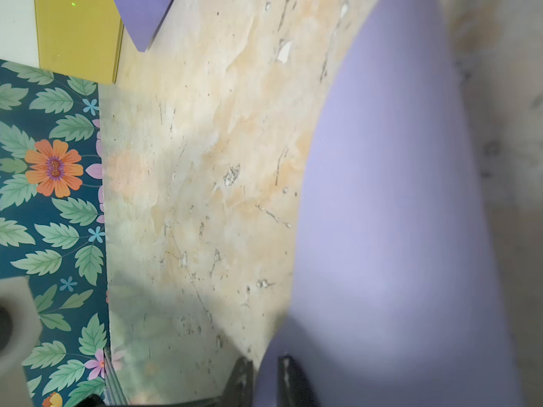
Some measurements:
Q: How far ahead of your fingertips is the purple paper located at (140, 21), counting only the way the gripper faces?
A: 16.8 cm
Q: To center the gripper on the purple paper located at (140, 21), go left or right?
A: Left
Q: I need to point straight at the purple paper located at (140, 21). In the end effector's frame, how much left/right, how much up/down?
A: Left: 8.9 cm, then up: 12.8 cm
